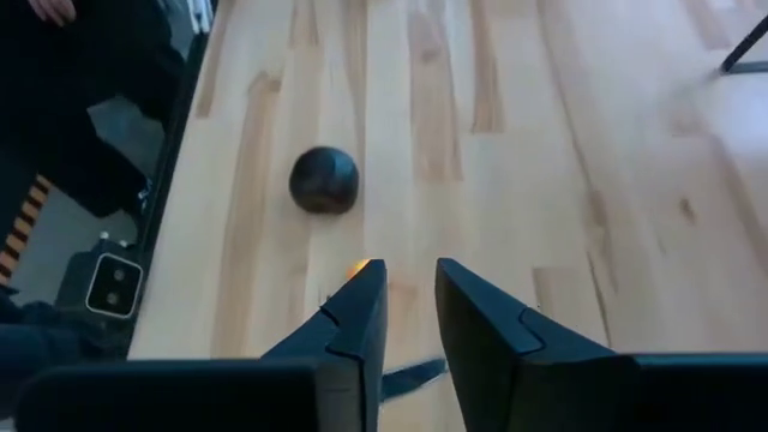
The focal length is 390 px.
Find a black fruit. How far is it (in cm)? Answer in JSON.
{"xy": [323, 180], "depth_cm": 30.0}
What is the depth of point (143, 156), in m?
1.326
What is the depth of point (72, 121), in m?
1.124
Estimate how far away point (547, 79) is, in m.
0.376
